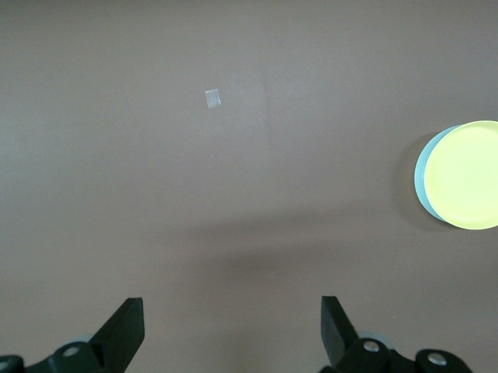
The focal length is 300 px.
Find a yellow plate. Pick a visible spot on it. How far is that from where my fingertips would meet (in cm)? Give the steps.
Where the fingertips would meet: pixel (232, 303), depth ≈ 16.4 cm
Yellow plate: pixel (461, 176), depth ≈ 51.8 cm
Ahead = object depth - fingertip depth = 51.8 - 16.4 = 35.4 cm
Right of the fingertips ≈ 37.4 cm
Down from the fingertips ≈ -8.5 cm
Straight-line distance = √(ahead² + right² + down²) = √(35.4² + 37.4² + (-8.5)²) = 52.2 cm
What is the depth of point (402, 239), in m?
0.556
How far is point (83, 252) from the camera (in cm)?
58.3
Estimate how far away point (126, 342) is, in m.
0.129
